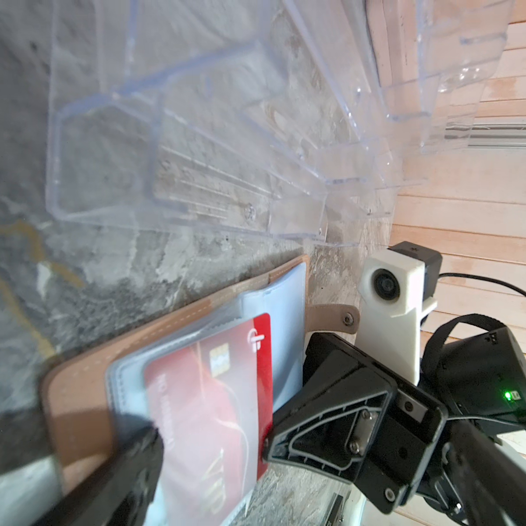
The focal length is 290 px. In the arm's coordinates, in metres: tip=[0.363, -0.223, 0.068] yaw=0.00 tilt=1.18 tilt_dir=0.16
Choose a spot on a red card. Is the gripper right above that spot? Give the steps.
Red card: at (208, 384)
Spot straight below the gripper: (198, 398)
Offset right in the image ≈ 0.006 m
Offset up in the image ≈ 0.002 m
Image right, in the arm's axes = (cos(yaw), sin(yaw)) = (cos(0.00), sin(0.00)) = (1.000, 0.000)
Image up, in the arm's axes = (-sin(yaw), cos(yaw)) = (0.000, 1.000)
Move = offset right × image right + offset up × image up = 0.006 × (1.000, 0.000) + 0.002 × (0.000, 1.000) = (0.006, 0.002) m
Target = tip + move = (0.363, -0.223) + (0.006, 0.002) = (0.369, -0.221) m
Length of the move = √(0.006² + 0.002²) = 0.006 m
Lined up (within 0.02 m)? 0.006 < 0.02, so yes
